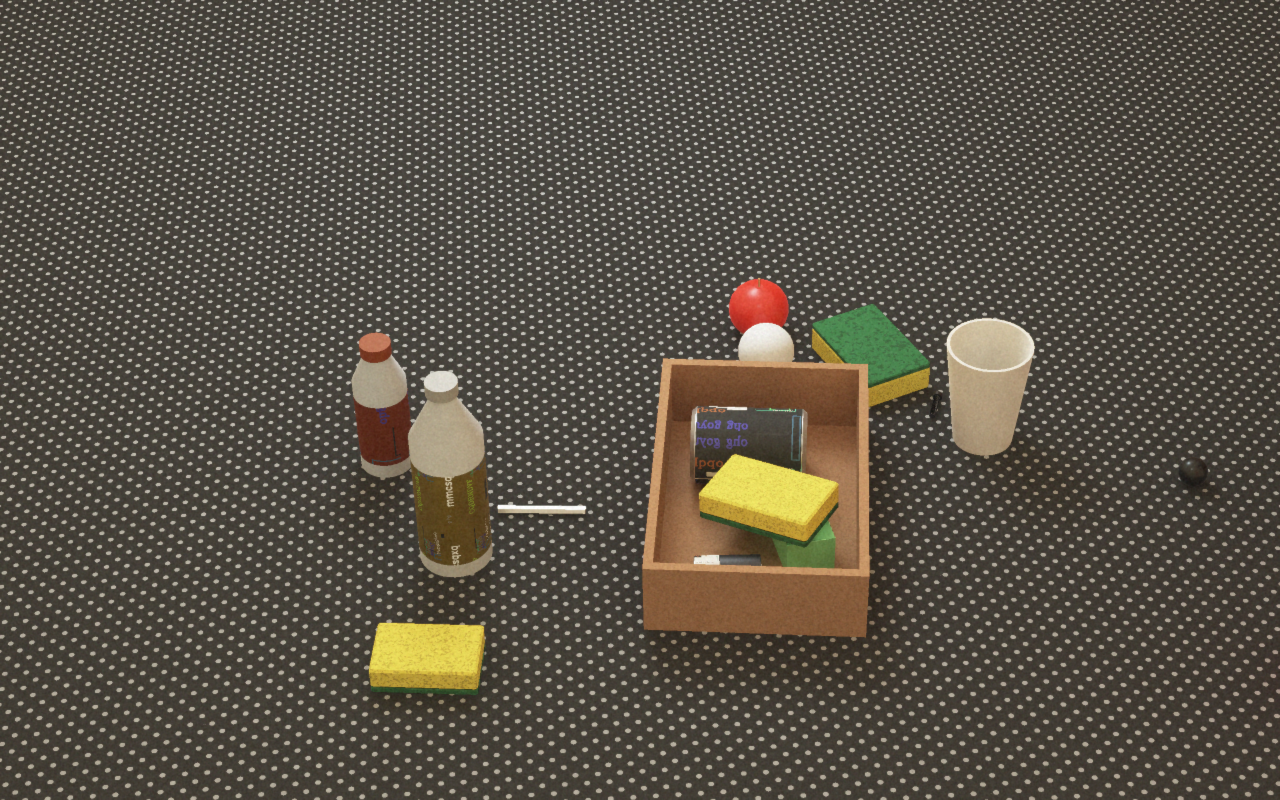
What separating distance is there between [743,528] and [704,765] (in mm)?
253

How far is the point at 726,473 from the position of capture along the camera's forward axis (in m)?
2.246

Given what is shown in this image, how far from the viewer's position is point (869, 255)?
2.623 m

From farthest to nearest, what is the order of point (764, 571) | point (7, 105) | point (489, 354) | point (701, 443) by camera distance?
1. point (7, 105)
2. point (489, 354)
3. point (701, 443)
4. point (764, 571)

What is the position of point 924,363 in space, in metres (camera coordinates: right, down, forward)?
(0.285, -0.037, 2.425)

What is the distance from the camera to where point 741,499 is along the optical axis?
7.254ft

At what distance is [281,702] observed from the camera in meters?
2.125

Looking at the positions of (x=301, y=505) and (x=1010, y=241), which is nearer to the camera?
(x=301, y=505)

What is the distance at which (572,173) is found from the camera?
9.045ft

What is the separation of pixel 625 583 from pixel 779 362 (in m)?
0.285

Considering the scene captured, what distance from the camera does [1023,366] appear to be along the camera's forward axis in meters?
2.290

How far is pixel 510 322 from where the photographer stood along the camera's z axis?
2.543 metres

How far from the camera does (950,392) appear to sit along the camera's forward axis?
234.4 centimetres

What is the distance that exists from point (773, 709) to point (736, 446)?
287 millimetres

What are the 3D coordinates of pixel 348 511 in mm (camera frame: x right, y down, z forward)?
(-279, 107, 2318)

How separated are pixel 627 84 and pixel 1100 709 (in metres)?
1.111

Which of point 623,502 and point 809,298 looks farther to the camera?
point 809,298
